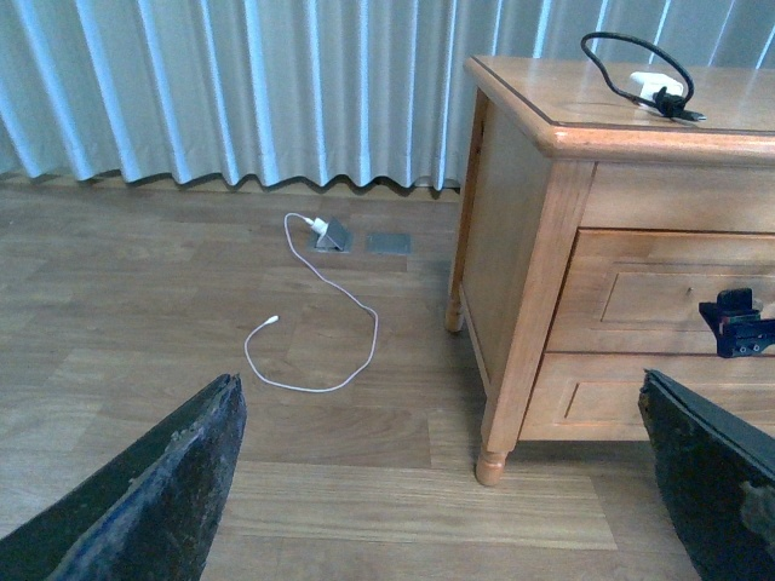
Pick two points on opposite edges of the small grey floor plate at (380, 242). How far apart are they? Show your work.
Actual size ≈ 12.3 cm
Edges: (366, 242), (411, 244)
Size in pixels = √((411 − 366)² + (244 − 242)²) = 45 px
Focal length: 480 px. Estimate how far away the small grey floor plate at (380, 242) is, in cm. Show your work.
Distance = focal length × actual size ÷ size in pixels = 480 × 12.3 ÷ 45 = 131.2 cm
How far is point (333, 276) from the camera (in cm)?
117.9
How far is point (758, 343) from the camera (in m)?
0.466
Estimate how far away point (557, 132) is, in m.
0.386
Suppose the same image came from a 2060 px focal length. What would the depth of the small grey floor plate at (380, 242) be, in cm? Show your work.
Distance = focal length × actual size ÷ size in pixels = 2060 × 12.3 ÷ 45 = 563.1 cm
